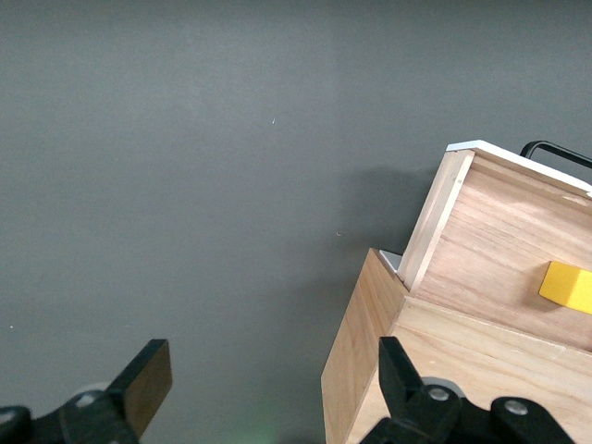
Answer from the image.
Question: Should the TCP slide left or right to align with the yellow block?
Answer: right

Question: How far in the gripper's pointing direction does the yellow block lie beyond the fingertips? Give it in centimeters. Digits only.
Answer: 27.2

